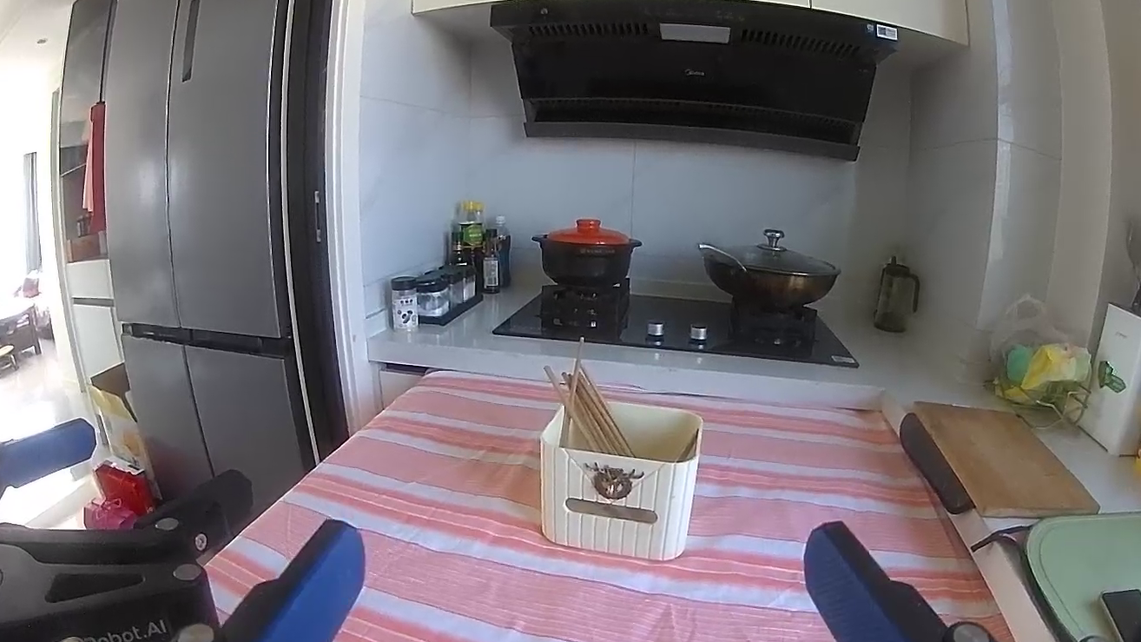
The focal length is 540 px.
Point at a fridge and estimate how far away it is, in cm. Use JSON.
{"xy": [193, 87], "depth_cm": 88.7}
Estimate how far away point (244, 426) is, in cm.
115.2
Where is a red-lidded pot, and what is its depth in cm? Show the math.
Location: (589, 255)
Edges: (543, 270), (634, 239)
Span in the image = sqrt((634 - 543)^2 + (270 - 239)^2) = 96 px
Real span: about 21.7 cm
Depth = focal length * real span / span in the image = 540 * 21.7 / 96 = 122.1 cm
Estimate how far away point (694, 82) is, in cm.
113.8
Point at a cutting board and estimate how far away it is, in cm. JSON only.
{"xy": [1008, 471], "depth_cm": 53.7}
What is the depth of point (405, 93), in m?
1.05
